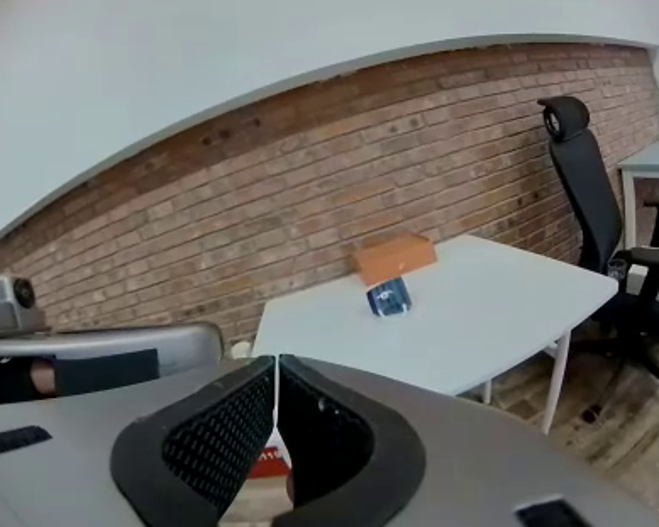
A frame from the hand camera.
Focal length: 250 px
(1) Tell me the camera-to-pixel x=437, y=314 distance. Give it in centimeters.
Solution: ~57.3 centimetres.
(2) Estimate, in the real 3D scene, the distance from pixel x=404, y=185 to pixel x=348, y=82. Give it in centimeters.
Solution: ~41.6 centimetres.
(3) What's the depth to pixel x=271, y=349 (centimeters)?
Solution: ~62.4 centimetres.
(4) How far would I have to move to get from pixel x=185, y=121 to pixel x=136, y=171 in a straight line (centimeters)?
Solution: ~32.7 centimetres.
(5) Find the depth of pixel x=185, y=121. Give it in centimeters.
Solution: ~63.0 centimetres.
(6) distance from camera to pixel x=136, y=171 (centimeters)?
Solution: ~74.9 centimetres.
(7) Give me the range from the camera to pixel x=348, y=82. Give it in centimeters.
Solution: ~77.7 centimetres.
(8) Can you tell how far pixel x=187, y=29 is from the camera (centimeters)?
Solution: ~51.8 centimetres.
